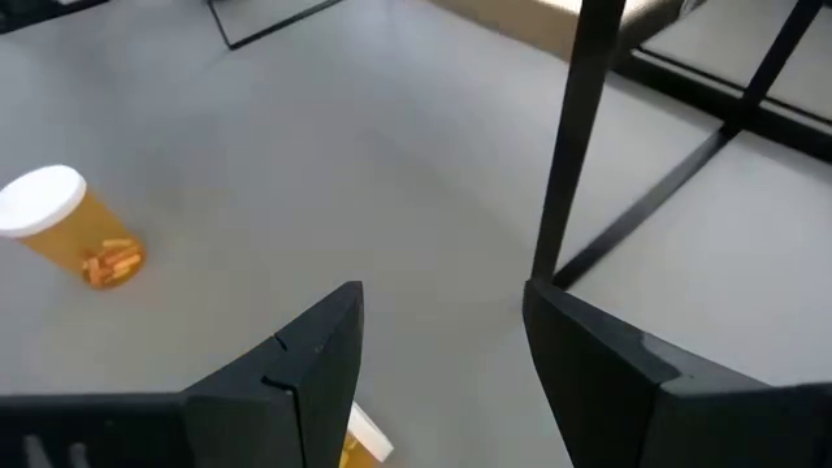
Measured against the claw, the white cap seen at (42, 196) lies left.
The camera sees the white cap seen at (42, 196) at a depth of 0.23 m.
